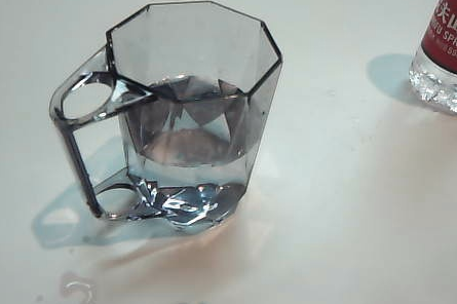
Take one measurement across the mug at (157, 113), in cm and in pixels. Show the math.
True span ≈ 12.2 cm
Endpoints: (127, 220), (189, 2)
Span in pixels = sqrt((189 - 127)^2 + (220 - 2)^2) = 227 px
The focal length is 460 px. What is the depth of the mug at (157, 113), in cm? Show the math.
Depth = focal length * true span / span in pixels = 460 * 12.2 / 227 = 24.7 cm
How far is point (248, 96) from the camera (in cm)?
19.3
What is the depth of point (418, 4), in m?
0.470
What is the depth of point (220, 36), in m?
0.243
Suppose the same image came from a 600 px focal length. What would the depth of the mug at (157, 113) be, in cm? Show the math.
Depth = focal length * true span / span in pixels = 600 * 12.2 / 227 = 32.2 cm
